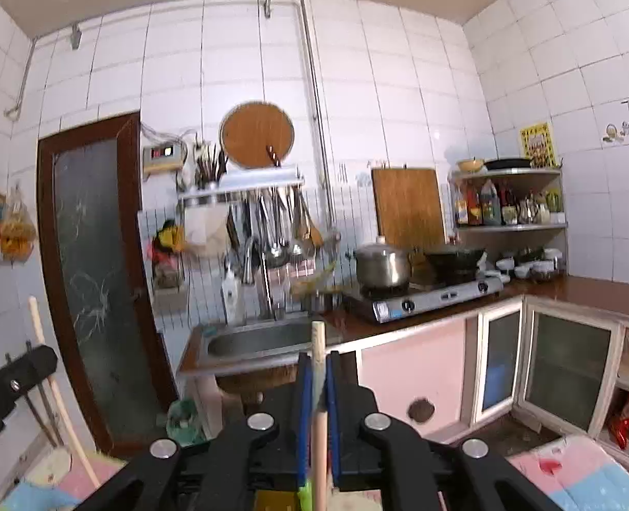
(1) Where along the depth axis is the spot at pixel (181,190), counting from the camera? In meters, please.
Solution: 1.374 meters
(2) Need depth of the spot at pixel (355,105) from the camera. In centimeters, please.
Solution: 164.9 centimeters
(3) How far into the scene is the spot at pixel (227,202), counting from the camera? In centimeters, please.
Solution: 140.7 centimeters
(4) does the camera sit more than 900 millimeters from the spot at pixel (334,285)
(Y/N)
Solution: Y
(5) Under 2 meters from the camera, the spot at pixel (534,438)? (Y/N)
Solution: Y
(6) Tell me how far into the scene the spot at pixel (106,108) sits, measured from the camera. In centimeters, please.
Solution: 128.8 centimeters
